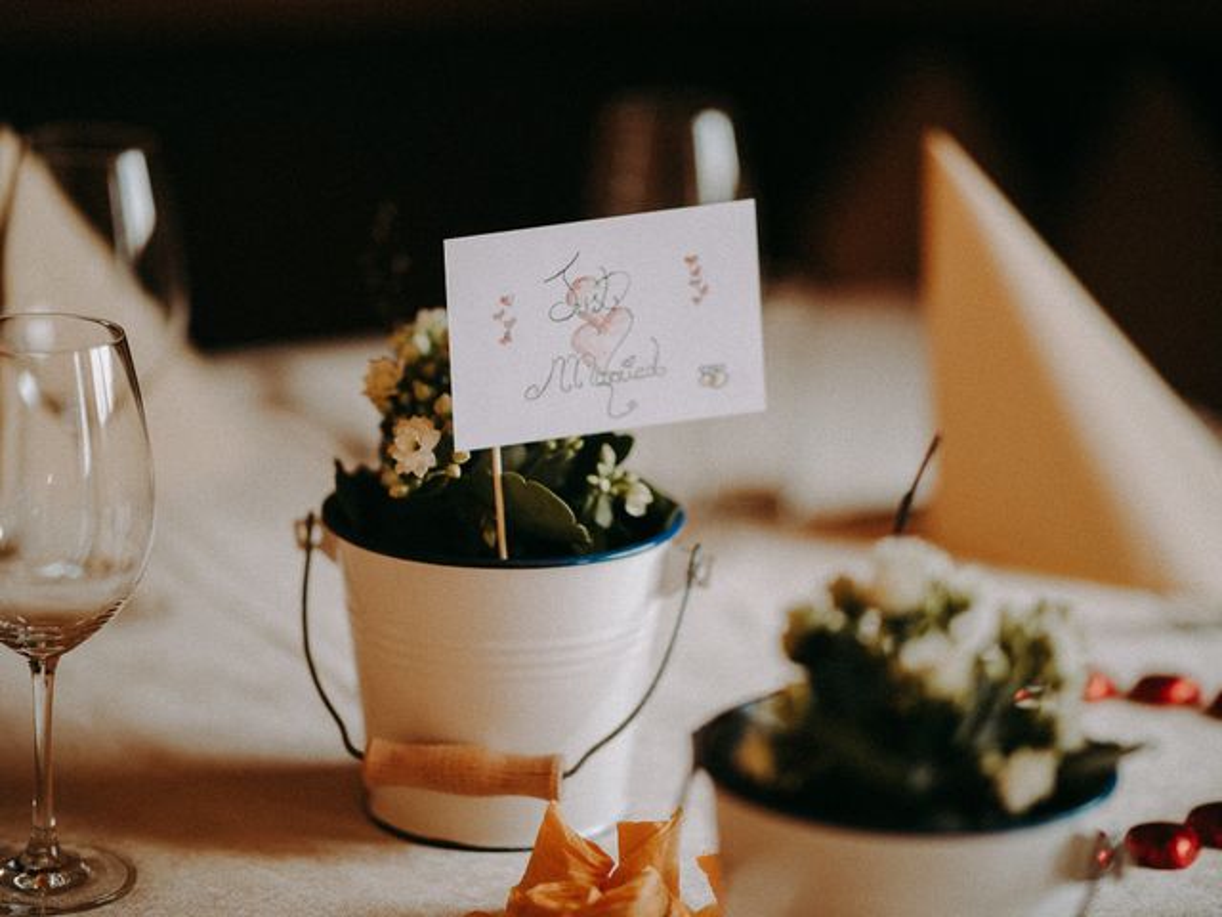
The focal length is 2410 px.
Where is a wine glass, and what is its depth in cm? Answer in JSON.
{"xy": [665, 153], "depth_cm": 117.6}
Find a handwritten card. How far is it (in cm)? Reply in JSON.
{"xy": [606, 323], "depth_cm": 78.9}
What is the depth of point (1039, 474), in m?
1.047
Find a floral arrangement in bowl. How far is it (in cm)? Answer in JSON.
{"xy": [923, 705], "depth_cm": 64.6}
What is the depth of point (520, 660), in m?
0.794
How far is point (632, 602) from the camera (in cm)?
80.8
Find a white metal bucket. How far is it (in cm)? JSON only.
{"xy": [508, 675], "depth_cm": 79.6}
